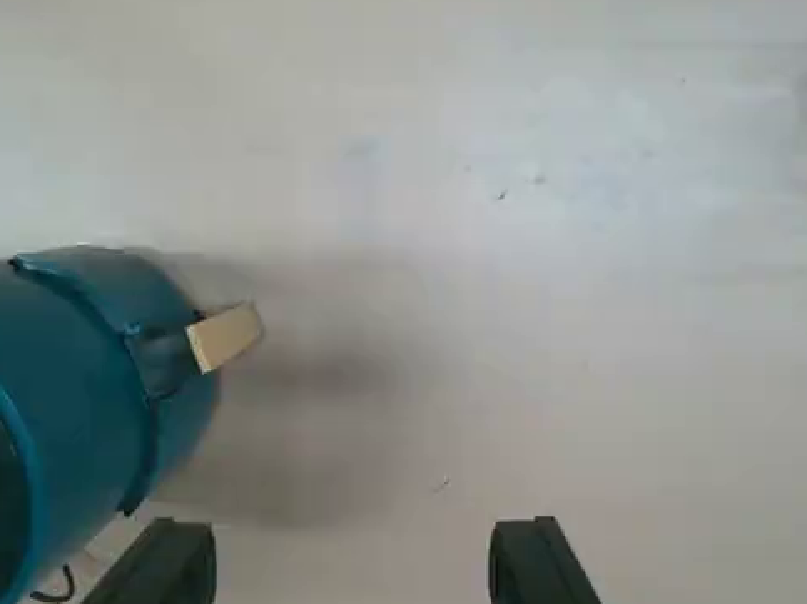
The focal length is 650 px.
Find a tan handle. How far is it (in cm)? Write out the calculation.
Position in the image: (221, 337)
Edges: (216, 313), (235, 356)
Span in the image = sqrt((235 - 216)**2 + (356 - 313)**2) = 47 px
True span ~ 3.8 cm
Distance from the camera = focal length * true span / span in the image = 650 * 3.8 / 47 = 52.6 cm
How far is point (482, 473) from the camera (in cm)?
59.8
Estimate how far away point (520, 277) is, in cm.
56.5
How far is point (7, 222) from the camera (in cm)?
57.3
